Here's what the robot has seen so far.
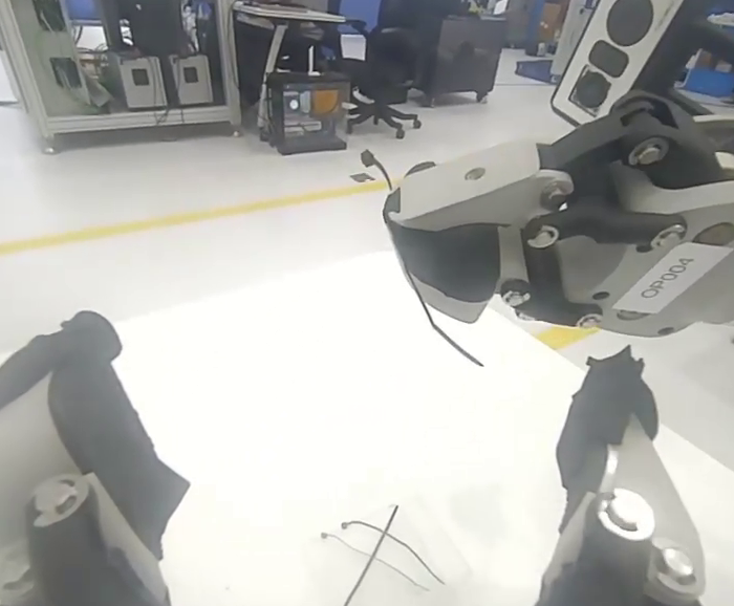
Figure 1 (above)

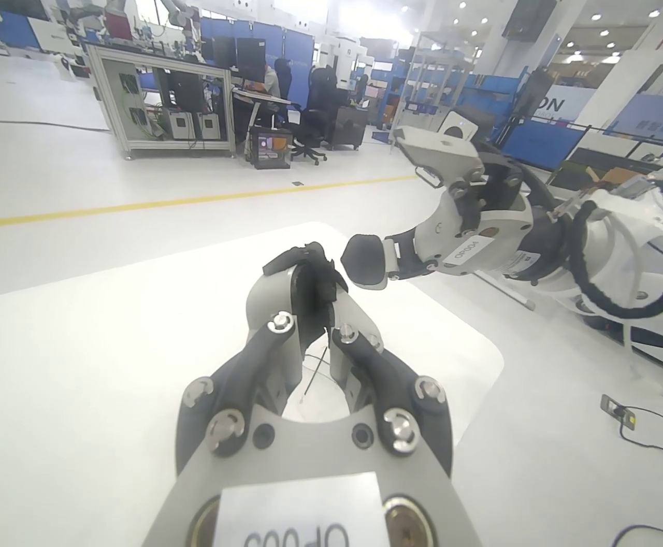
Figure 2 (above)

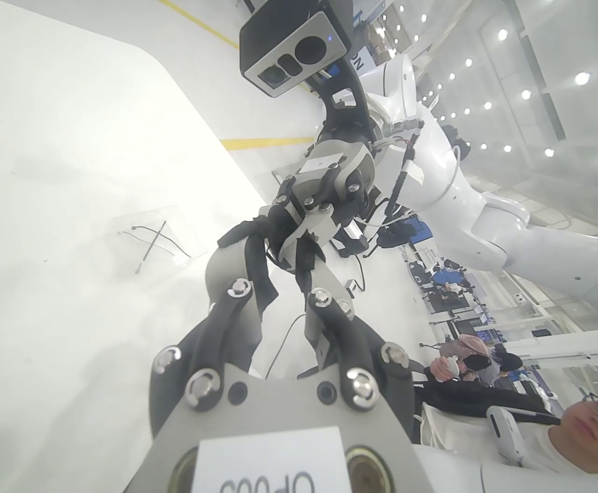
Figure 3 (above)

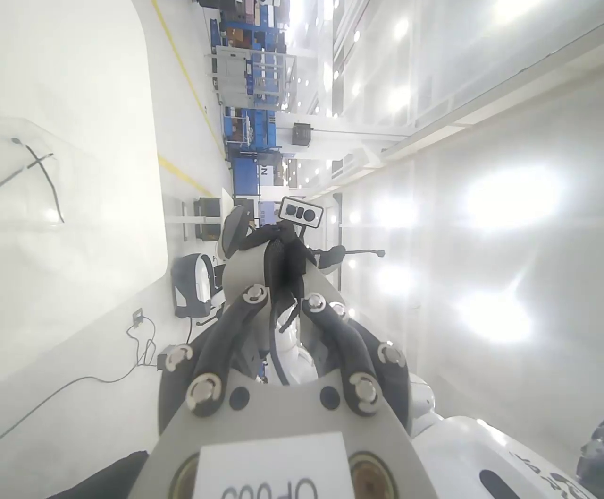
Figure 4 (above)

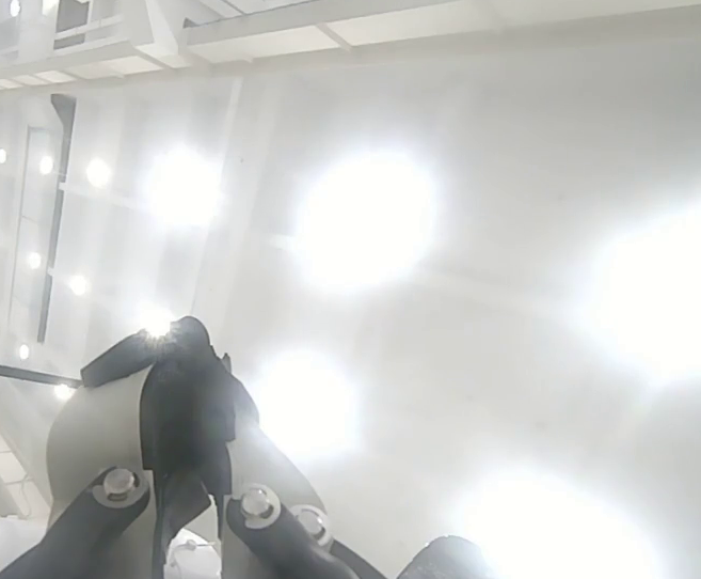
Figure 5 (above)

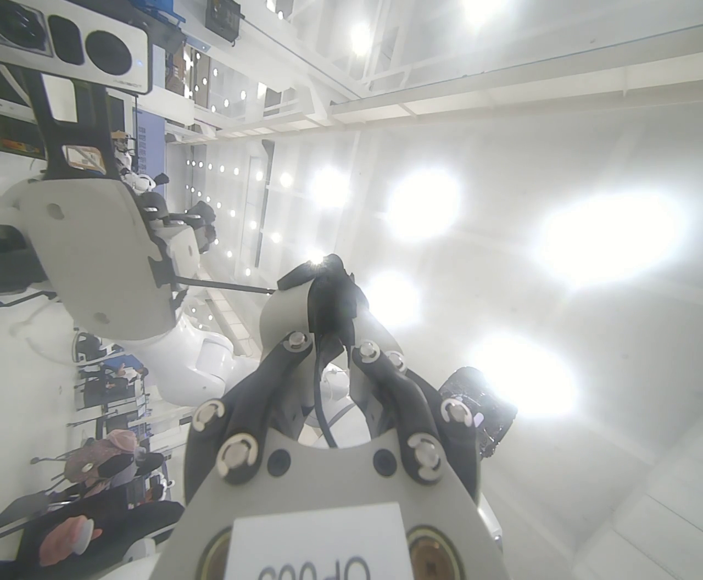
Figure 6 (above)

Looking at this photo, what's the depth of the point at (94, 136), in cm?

16.3

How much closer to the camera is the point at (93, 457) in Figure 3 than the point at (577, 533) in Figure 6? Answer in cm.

319.9

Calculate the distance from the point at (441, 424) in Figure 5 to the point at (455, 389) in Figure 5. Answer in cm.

29.5

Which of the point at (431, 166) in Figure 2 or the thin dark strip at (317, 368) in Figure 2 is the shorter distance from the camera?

point at (431, 166) in Figure 2

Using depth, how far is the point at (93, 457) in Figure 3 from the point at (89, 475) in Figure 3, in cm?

1.3

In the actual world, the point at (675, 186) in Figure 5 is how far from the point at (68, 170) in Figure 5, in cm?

594.1

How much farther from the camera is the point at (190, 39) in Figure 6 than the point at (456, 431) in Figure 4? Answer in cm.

410.2

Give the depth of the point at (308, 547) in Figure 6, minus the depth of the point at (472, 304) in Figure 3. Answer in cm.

-412.2

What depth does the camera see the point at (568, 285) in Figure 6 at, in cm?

291.4

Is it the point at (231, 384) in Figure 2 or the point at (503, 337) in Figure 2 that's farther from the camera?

point at (503, 337) in Figure 2

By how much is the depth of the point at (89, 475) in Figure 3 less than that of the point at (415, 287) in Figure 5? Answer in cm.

403.1

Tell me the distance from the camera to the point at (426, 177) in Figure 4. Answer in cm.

435.1

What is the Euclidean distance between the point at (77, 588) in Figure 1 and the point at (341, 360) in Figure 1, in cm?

46.9

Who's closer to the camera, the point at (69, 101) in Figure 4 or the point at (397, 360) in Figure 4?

point at (397, 360) in Figure 4

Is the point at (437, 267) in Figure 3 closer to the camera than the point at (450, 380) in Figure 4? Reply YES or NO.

NO.

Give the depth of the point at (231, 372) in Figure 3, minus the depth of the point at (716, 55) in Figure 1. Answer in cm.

-13.1

